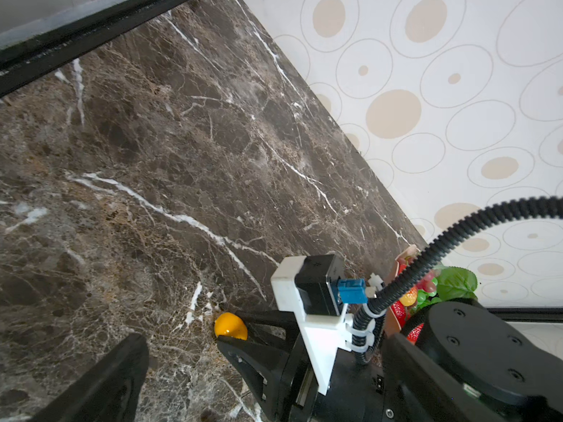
What's the depth of pixel (x=284, y=80) in this frame? (in cm) Round it. -> The camera is 47 cm from pixel (x=284, y=80).
Straight-line distance, pixel (x=167, y=288) to pixel (x=210, y=317)? (in cm) Round it. -> 5 cm or so.
Under 50 cm from the camera, pixel (x=210, y=317)? (yes/no) -> yes
Camera-to-pixel (x=383, y=162) range? (in cm) Round it. -> 62 cm from the camera.
Pixel (x=167, y=288) or pixel (x=313, y=32): which one is nearer the camera? -> Pretty sure it's pixel (x=167, y=288).
Could you estimate how far pixel (x=269, y=374) is from the camera? (in cm) Round it. -> Somewhere near 19 cm.
Please tell me the depth of pixel (x=540, y=158) as seen from the camera. (in cm) Round it. -> Its depth is about 52 cm.
